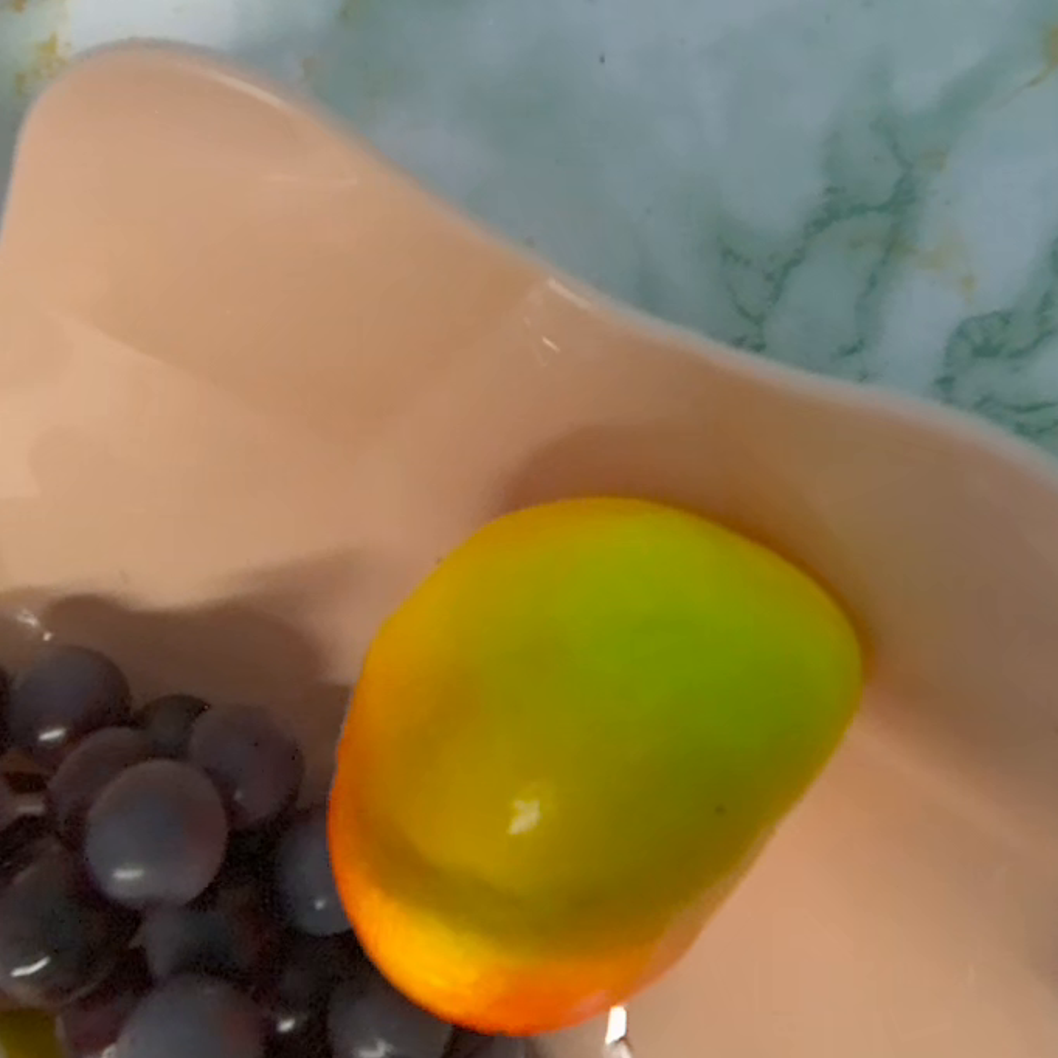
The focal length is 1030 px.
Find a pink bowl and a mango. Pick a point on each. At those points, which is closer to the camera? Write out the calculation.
Pink bowl: pixel (256, 317), depth ≈ 13.2 cm
Mango: pixel (593, 751), depth ≈ 9.7 cm
Compare the depths: 9.7 < 13.2
Closer: mango
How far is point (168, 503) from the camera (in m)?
0.16
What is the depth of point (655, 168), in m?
0.15
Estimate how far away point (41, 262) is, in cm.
12.8
